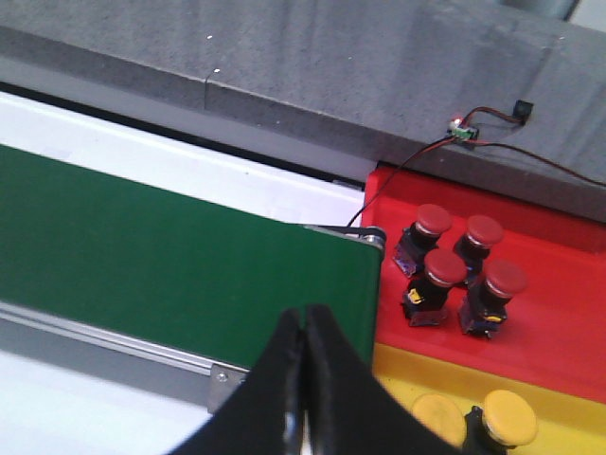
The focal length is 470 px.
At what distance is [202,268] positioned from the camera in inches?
14.74

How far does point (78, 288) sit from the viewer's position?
34.2cm

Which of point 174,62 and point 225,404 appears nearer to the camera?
point 225,404

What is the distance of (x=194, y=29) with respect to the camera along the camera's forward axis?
62.6 cm

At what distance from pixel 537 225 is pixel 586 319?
0.123 m

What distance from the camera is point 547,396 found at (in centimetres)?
39.5

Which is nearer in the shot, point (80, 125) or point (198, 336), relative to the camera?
point (198, 336)

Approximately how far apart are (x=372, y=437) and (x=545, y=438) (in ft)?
1.361

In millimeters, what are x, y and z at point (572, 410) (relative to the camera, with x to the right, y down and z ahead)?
(230, 164, 397)

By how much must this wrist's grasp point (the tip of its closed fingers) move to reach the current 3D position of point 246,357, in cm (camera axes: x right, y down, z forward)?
(-4.0, 6.6, 20.9)

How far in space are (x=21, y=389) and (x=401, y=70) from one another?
1.862 ft

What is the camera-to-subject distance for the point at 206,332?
0.334 meters

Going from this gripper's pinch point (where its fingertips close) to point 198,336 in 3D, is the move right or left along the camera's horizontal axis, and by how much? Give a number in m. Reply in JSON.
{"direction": "left", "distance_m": 0.075}

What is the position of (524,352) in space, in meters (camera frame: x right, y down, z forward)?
(0.216, 0.130, 0.453)

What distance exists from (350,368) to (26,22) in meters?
0.635

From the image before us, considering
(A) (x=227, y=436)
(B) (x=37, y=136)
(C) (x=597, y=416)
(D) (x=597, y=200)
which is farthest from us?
(B) (x=37, y=136)

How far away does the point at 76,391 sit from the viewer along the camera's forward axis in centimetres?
35.8

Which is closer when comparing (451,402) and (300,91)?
(451,402)

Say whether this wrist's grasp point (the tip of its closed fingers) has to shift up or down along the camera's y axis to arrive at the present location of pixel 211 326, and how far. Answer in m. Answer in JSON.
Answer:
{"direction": "down", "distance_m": 0.048}

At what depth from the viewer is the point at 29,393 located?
0.351 meters

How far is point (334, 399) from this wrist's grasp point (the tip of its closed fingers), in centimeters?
4.3

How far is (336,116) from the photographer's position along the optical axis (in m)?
0.532

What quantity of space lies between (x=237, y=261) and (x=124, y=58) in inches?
12.04

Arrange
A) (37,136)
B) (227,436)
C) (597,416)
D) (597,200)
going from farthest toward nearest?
(37,136), (597,200), (597,416), (227,436)

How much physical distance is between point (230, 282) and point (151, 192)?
122mm

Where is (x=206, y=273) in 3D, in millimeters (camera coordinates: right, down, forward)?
(-74, 45, 372)

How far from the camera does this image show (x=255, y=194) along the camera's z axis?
0.558 m
